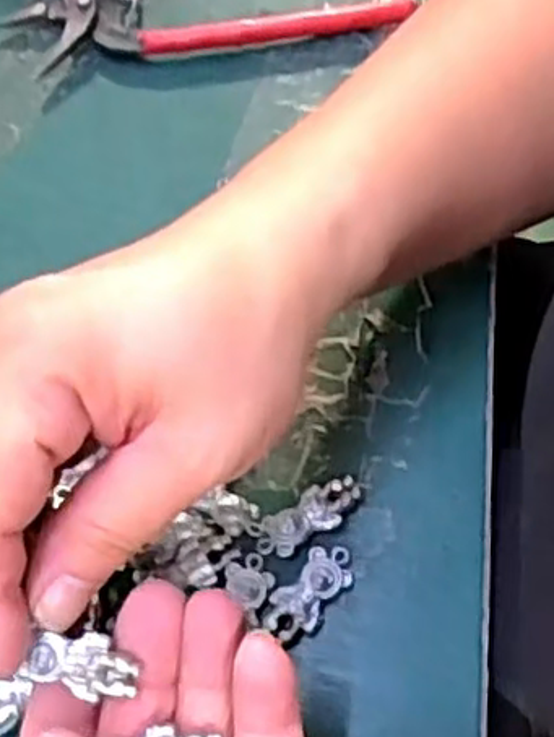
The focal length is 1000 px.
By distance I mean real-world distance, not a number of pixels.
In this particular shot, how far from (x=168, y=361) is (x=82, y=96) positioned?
0.637 feet

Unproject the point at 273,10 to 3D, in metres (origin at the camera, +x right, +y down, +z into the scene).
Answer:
(-0.001, -0.133, 0.379)

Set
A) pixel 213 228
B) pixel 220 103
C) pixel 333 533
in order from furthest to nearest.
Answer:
pixel 220 103 > pixel 333 533 > pixel 213 228

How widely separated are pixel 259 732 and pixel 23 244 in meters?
0.198

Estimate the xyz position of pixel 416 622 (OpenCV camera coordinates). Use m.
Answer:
(0.040, 0.073, 0.283)

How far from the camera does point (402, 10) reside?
363mm

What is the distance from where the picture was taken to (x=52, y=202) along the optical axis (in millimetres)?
357

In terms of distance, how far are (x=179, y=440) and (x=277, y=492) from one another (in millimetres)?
87

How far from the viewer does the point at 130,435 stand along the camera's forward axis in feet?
0.748

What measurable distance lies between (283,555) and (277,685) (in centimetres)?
7.4

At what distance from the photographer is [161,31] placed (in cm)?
37.4

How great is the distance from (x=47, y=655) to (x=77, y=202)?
0.179 m

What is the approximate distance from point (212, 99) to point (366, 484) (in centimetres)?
15.6

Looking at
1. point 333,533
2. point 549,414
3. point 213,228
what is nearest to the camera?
point 549,414

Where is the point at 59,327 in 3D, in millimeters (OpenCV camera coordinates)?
(-44, -8, 208)

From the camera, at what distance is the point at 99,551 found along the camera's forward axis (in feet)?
0.750

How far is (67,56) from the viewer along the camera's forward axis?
379 millimetres

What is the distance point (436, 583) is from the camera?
0.942 feet

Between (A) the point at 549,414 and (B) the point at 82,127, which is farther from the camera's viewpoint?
(B) the point at 82,127

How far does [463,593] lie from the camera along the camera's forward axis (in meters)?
0.286

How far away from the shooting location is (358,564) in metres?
0.291

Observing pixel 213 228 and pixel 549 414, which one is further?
pixel 213 228

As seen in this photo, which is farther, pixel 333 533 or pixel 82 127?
pixel 82 127
